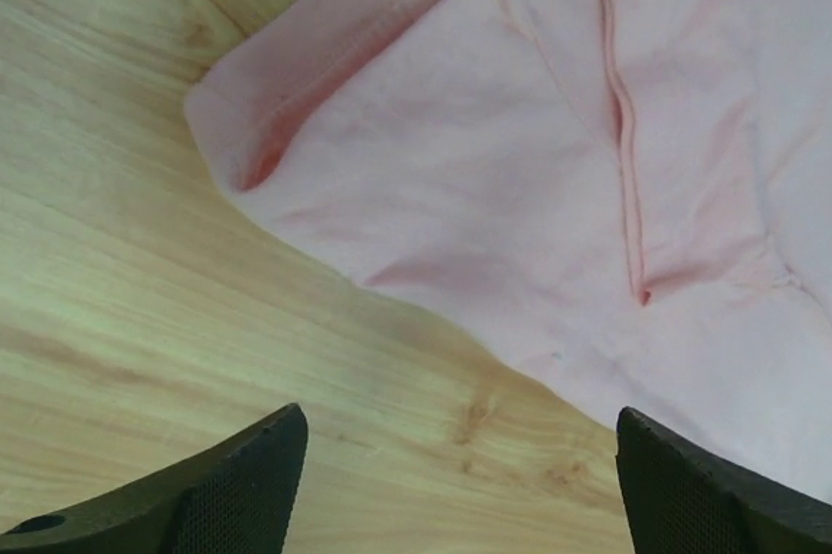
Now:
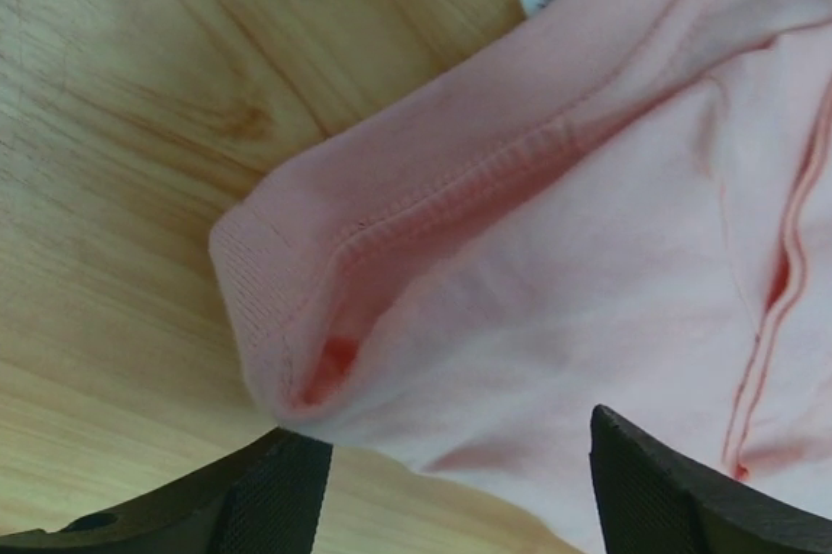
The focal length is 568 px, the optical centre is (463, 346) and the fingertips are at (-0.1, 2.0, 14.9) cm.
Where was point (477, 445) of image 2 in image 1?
[407, 264]
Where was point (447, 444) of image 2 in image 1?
[378, 259]
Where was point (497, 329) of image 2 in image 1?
[384, 159]
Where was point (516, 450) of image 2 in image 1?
[443, 270]
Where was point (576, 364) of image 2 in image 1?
[465, 195]
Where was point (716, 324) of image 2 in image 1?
[577, 158]
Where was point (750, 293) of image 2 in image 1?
[597, 129]
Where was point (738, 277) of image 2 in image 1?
[581, 115]
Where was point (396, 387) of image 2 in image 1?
[318, 195]
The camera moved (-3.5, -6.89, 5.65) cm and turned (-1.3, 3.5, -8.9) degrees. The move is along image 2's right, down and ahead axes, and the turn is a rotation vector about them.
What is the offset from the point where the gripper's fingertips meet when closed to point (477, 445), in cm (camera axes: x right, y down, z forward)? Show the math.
Match in image 1: (407, 264)
Lens distortion: small
Corrected for the turn = (407, 264) rotated by (1.3, -3.5, 8.9) degrees = (386, 240)
Shift in y = 240 - 445 = -205 px
Pixels from centre = 240 - 346 = -106 px
Depth = (focal length * move down - pixels from centre * move ahead) / shift = (568 * (-6.89) - (-106) * 5.65) / (-205) = (-3913.52 - (-598.9)) / (-205) = -3314.62 / (-205) = 16.2 cm
Right of the camera = (x - centre x) * depth / focal length = (477 - 463) * 16.2 / 568 = 0.4 cm
Down from the camera = (y - centre y) * depth / focal length = (445 - 346) * 16.2 / 568 = 2.8 cm
From the fingertips = (right, down, depth) - fingertips = (0.4, 2.8, 16.2) - (-0.1, 2.0, 14.9) = (0.5, 0.8, 1.3) cm
Would the fingertips close on that exact spot? maybe
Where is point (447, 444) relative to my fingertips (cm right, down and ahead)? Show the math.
Match in image 1: (378, 259)
Lens distortion: small
Corrected for the turn = (378, 259) rotated by (1.3, -3.5, 8.9) degrees = (358, 230)
Shift in y = 230 - 444 = -214 px
Pixels from centre = 230 - 346 = -116 px
Depth = (focal length * move down - pixels from centre * move ahead) / shift = (568 * (-6.89) - (-116) * 5.65) / (-214) = (-3913.52 - (-655.4)) / (-214) = -3258.12 / (-214) = 15.2 cm
Right of the camera = (x - centre x) * depth / focal length = (447 - 463) * 15.2 / 568 = -0.4 cm
Down from the camera = (y - centre y) * depth / focal length = (444 - 346) * 15.2 / 568 = 2.6 cm
From the fingertips = (right, down, depth) - fingertips = (-0.4, 2.6, 15.2) - (-0.1, 2.0, 14.9) = (-0.3, 0.6, 0.3) cm
Would the fingertips close on that exact spot? yes
